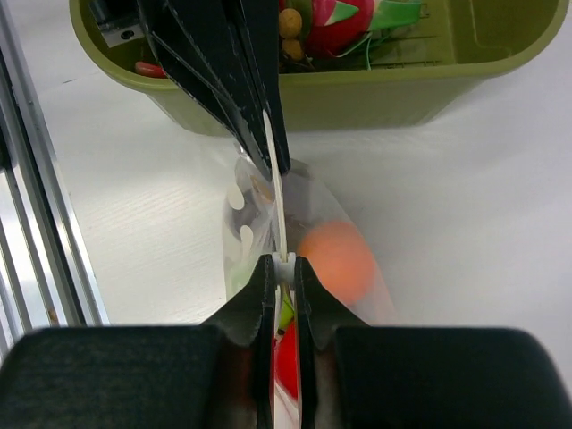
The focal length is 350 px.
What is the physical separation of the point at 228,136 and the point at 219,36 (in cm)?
30.6

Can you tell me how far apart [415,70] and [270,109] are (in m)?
0.168

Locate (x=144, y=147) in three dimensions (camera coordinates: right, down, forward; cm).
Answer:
(-17.5, -8.5, 42.0)

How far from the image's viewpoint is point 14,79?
0.432 metres

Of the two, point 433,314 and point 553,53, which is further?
point 553,53

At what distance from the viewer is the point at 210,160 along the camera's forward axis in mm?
419

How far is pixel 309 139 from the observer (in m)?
0.423

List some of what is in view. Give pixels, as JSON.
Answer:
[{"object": "zipper", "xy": [279, 207]}]

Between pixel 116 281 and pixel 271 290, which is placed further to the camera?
pixel 116 281

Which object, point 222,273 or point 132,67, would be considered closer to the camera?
point 132,67

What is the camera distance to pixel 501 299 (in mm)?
402

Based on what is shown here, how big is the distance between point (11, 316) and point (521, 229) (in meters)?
0.601

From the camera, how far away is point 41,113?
42.6 centimetres

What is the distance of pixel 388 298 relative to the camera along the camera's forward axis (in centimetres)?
39.7

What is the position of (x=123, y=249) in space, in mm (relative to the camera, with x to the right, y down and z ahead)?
(-193, 37, 405)

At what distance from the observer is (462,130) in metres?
0.426

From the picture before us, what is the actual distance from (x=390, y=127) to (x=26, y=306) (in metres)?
0.472

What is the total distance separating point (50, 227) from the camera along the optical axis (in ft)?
1.343
